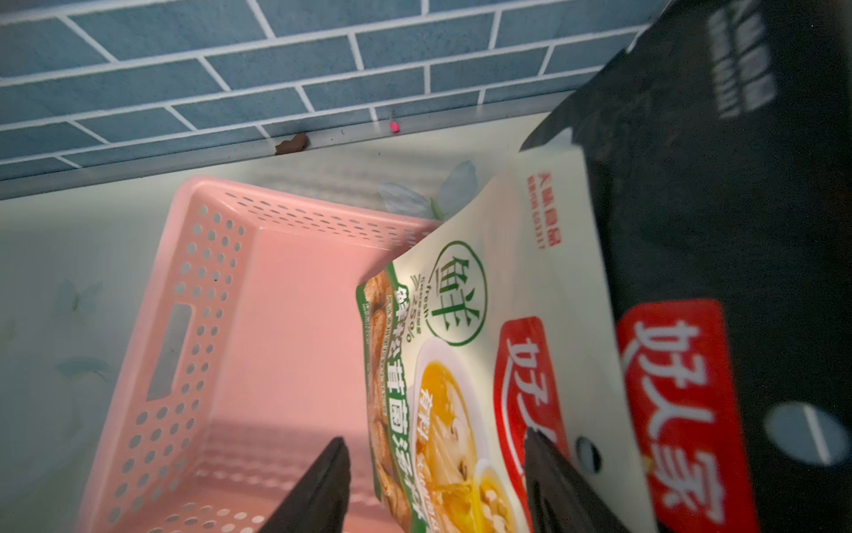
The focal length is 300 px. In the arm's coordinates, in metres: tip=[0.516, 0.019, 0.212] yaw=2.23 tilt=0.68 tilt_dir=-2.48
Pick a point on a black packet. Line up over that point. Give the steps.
Black packet: pixel (691, 232)
Spot straight below the gripper: (432, 414)
Error right in the image: about 0.057 m
Error up in the image: about 0.052 m
Image right, in the arm's axes = (cos(yaw), sin(yaw)) = (cos(2.23), sin(2.23)) = (-0.612, 0.790)
Image up, in the arm's axes = (-sin(yaw), cos(yaw)) = (-0.790, -0.612)
Move = error right * image right + error up * image up = 0.057 * (-0.612, 0.790) + 0.052 * (-0.790, -0.612) = (-0.076, 0.013) m
Target = tip + move = (0.516, 0.019) + (-0.076, 0.013) = (0.440, 0.032) m
Distance to move = sqrt((-0.076)^2 + 0.013^2) = 0.077 m
Lined up before the move (within 0.02 m)? 0.077 >= 0.02, so no
